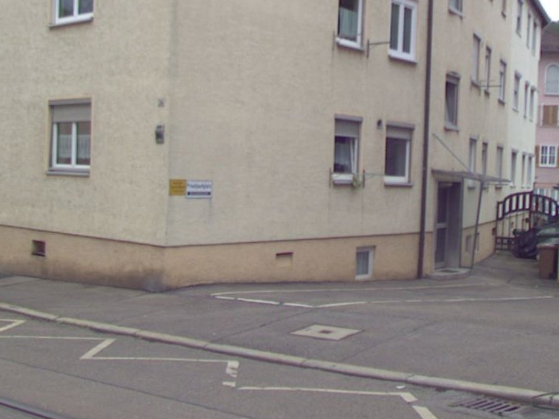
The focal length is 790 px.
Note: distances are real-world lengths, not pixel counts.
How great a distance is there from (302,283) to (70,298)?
4.73 metres

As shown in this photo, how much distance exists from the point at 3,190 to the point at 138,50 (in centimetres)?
506

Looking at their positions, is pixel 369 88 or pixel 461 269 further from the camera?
pixel 461 269

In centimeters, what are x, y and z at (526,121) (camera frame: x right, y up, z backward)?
(1019, 357, -3244)

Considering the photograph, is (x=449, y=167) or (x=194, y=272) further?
(x=449, y=167)

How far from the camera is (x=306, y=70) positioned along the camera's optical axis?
15418 mm

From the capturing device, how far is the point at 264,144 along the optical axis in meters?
14.6

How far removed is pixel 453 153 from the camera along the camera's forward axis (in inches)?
779

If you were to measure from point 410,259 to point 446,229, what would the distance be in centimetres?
253

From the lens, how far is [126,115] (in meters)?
13.7

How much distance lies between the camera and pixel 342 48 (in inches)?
638

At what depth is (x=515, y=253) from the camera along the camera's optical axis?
85.2 feet

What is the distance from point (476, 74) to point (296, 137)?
355 inches

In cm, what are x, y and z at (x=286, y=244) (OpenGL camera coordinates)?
(13, -66, -1523)

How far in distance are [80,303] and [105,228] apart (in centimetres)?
214

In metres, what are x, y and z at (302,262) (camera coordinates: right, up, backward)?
(0.44, -1.00, -15.56)

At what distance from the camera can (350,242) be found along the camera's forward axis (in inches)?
662

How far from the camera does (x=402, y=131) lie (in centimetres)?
1812

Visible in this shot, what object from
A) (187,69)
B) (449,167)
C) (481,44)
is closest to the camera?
(187,69)

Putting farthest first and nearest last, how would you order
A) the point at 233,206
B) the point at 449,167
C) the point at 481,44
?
the point at 481,44 > the point at 449,167 > the point at 233,206

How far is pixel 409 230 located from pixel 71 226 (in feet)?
25.4

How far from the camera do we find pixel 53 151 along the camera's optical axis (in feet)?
50.6
